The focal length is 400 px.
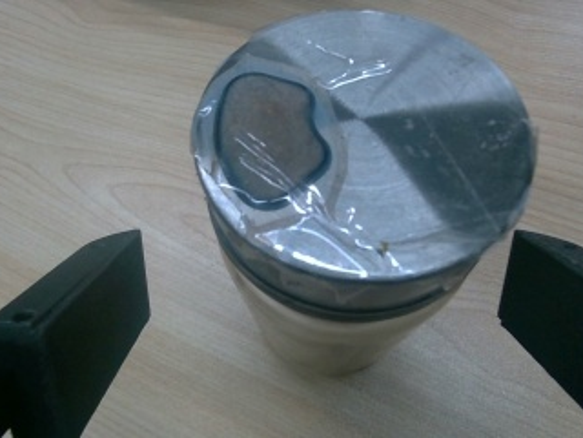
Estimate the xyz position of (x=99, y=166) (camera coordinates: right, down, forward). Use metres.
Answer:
(-0.091, -0.025, 0.187)

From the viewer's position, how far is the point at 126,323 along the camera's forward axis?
83 mm

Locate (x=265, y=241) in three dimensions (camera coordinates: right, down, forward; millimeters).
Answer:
(-4, 3, 53)

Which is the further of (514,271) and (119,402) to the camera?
(119,402)

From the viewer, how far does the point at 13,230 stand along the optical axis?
17.3 centimetres

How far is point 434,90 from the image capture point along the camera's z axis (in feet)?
0.21

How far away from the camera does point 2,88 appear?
0.21m

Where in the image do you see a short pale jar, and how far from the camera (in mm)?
(363, 154), 59 mm

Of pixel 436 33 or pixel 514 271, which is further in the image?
pixel 514 271

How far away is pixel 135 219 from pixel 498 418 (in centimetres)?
15.8

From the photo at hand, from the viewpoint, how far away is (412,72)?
0.07m

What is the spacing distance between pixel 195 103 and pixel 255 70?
0.482 ft

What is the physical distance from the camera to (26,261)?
165 mm

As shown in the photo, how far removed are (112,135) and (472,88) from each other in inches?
6.99

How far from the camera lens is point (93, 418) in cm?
13.7

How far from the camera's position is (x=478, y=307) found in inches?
5.90

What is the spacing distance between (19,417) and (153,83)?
184mm

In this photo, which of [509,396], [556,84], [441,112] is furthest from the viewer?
[556,84]
